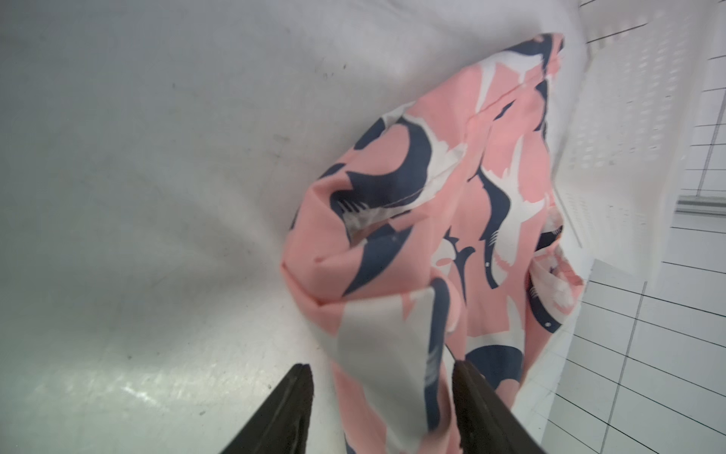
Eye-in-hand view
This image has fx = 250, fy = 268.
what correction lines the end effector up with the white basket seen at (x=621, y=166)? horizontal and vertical right: 26 centimetres / up: 2 centimetres
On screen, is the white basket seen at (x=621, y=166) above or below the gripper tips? above
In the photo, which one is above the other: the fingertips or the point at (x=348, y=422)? the fingertips
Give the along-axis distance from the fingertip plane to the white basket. about 20 centimetres
